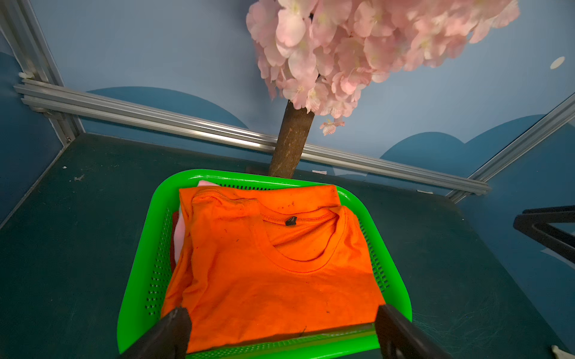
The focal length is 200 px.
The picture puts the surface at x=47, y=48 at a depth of 34.1 cm.
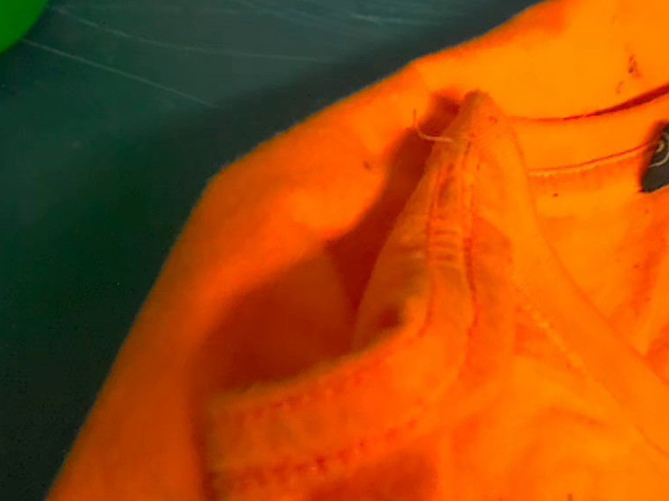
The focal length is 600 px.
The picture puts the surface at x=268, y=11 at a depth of 16.2 cm.
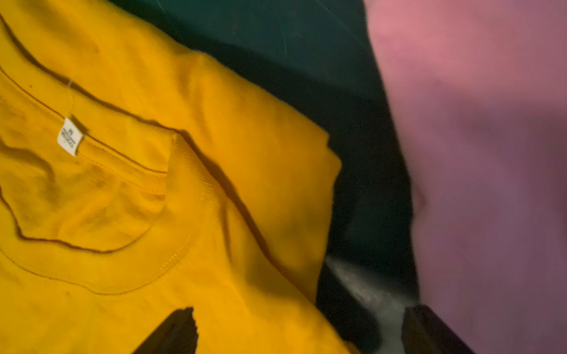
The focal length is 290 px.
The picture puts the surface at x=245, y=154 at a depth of 11.6 cm.
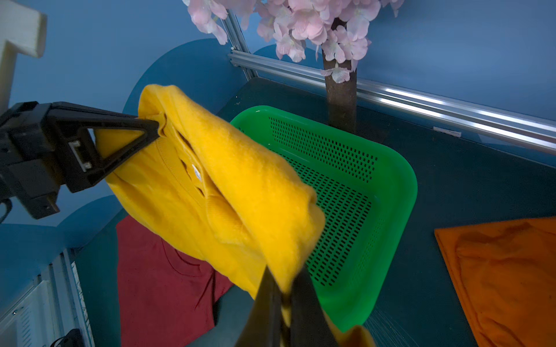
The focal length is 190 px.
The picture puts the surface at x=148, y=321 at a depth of 36.7 cm.
